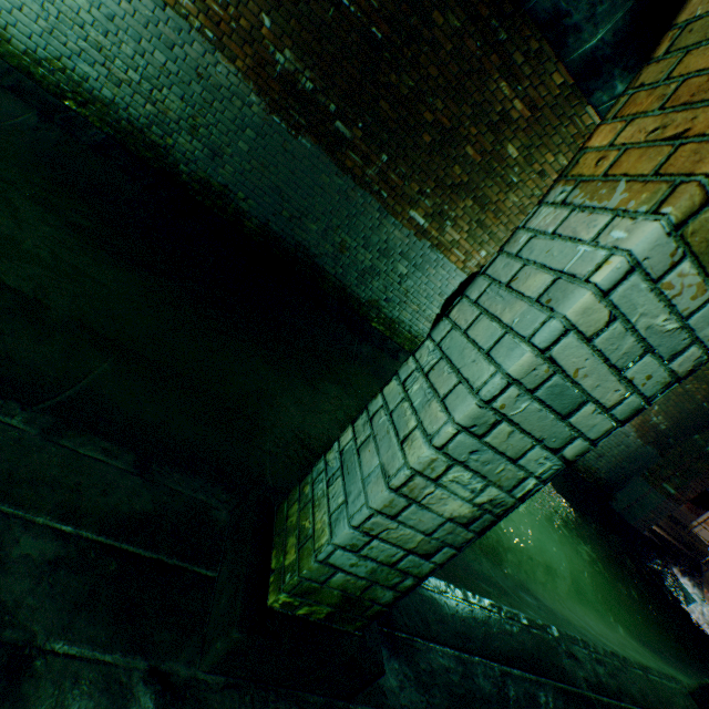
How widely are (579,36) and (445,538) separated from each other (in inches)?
143

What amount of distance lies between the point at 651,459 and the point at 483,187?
26.9 ft

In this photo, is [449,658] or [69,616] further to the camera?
[449,658]

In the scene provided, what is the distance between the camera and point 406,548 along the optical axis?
117 cm

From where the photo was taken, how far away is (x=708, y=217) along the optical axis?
0.76 m

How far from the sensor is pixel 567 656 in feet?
8.60

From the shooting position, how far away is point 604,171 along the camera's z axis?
0.97 meters

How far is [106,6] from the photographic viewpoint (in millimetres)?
4062

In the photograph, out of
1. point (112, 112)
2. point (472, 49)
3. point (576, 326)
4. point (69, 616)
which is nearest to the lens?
point (576, 326)

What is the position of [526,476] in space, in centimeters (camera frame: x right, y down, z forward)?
(53, 37, 108)

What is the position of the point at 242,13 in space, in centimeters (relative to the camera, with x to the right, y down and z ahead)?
(-133, -403, 420)

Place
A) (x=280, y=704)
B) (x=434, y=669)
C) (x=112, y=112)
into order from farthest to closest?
(x=112, y=112)
(x=434, y=669)
(x=280, y=704)

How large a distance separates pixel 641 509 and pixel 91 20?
44.0 ft

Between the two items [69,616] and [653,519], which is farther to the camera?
[653,519]

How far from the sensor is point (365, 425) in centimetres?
133

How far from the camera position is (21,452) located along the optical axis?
4.29 ft

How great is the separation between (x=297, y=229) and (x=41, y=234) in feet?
9.96

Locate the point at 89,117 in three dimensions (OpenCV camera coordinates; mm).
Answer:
(-3365, -3000, 4496)

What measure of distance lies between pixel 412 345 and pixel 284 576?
5.53 metres

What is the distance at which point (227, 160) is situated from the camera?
4879 millimetres

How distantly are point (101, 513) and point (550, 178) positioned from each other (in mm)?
6087

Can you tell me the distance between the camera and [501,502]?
112 cm
